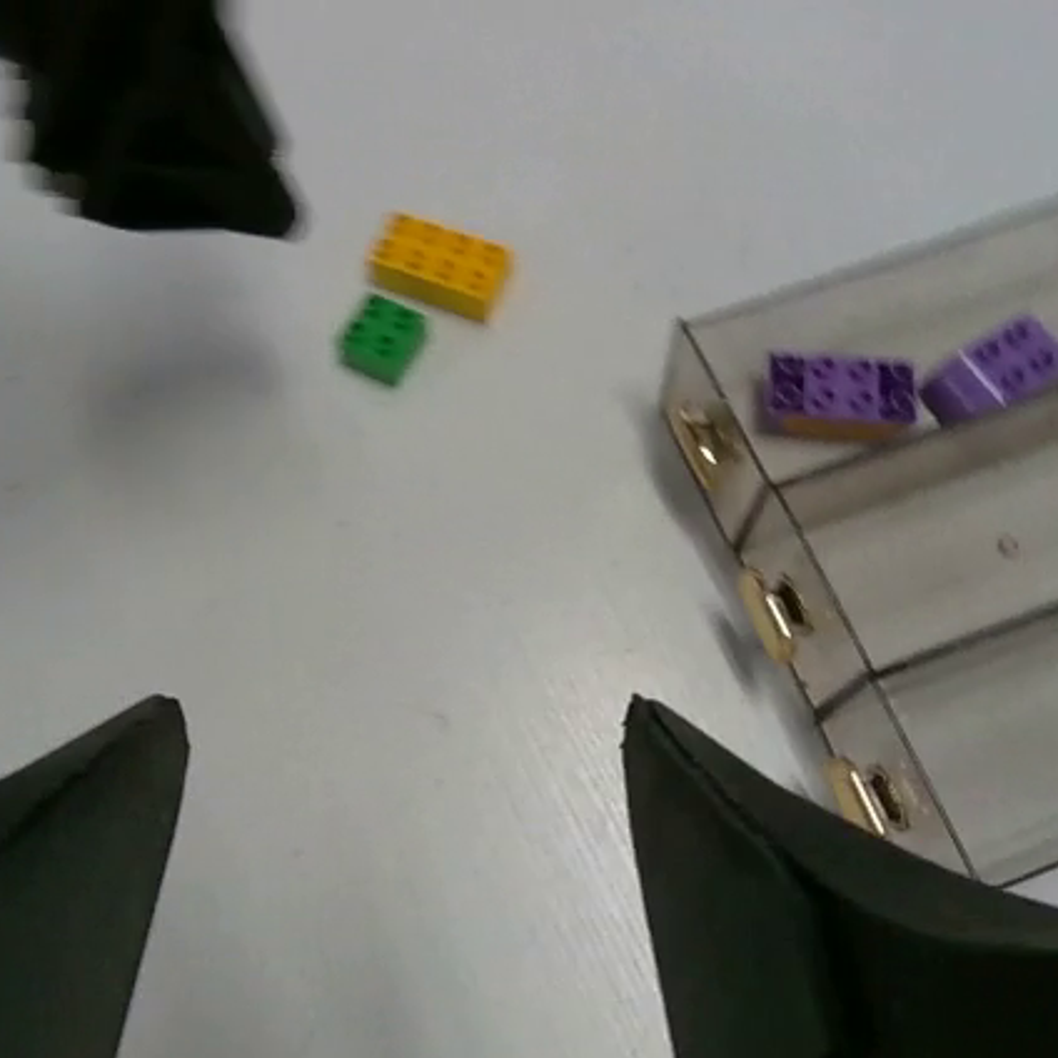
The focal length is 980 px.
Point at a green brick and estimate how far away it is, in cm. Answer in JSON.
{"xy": [380, 343], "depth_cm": 45.2}
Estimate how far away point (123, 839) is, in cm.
12.3
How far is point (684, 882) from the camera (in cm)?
11.6
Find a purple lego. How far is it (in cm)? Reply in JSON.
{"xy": [1019, 360], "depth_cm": 42.4}
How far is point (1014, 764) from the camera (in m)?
0.386
